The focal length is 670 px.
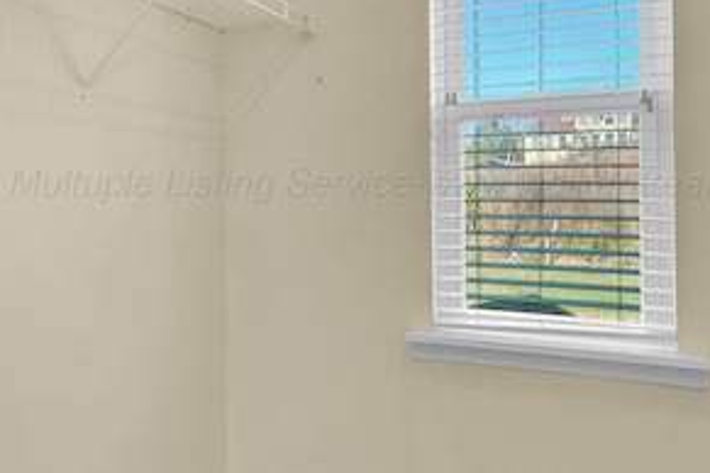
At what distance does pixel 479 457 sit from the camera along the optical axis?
1.94 meters

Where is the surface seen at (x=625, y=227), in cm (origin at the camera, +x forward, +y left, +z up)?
(178, -67, 3)

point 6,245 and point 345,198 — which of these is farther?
point 345,198

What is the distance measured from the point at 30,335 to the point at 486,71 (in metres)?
1.34

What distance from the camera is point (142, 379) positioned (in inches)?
71.4

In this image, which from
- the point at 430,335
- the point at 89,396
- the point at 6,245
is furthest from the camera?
the point at 430,335

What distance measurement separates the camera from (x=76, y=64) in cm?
153

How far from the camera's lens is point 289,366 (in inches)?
83.5

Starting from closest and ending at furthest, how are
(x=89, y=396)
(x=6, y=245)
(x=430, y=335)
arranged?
1. (x=6, y=245)
2. (x=89, y=396)
3. (x=430, y=335)

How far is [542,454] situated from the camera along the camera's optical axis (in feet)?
6.15

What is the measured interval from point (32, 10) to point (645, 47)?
4.82 feet

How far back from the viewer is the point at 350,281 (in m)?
2.03

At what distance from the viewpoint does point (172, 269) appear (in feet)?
6.29

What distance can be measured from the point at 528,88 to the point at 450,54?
235 millimetres

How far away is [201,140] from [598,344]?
125 centimetres

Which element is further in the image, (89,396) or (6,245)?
(89,396)

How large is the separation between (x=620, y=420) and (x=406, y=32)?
3.82ft

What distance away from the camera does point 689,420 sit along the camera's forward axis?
1.74 m

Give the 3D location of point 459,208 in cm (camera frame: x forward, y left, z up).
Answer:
(193, -28, 9)

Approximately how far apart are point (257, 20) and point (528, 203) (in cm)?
97

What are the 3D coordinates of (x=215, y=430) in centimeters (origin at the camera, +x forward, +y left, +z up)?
(216, 45, -61)

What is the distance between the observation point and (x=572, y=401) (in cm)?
183
